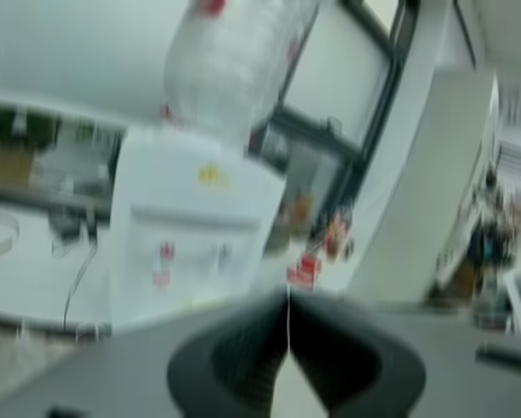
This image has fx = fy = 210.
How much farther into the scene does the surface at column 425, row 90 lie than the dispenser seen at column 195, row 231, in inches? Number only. 25.1
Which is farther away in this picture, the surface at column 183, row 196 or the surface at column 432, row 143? surface at column 432, row 143
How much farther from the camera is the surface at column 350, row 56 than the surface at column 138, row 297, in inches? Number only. 25.1
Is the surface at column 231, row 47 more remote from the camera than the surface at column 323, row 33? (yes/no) no
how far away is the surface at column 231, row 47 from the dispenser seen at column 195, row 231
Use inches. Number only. 13.3
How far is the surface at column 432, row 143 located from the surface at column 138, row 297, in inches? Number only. 61.7
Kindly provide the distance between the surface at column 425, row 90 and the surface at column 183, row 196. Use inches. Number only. 64.3
